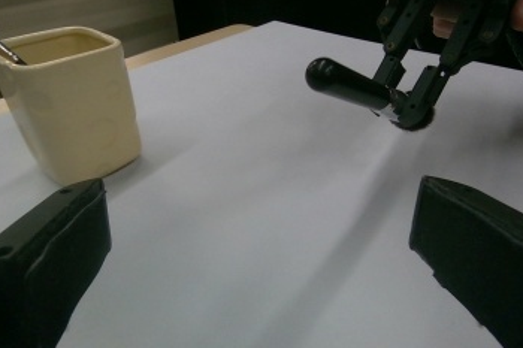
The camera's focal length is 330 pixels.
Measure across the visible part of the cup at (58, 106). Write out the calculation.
Actual size ≈ 9.5 cm
Edges: (12, 117), (130, 90)
Apparent size = √((130 - 12)² + (117 - 90)²) = 121 px
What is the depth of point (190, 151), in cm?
32.1
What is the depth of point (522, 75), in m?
0.454
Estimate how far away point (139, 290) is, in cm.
20.3
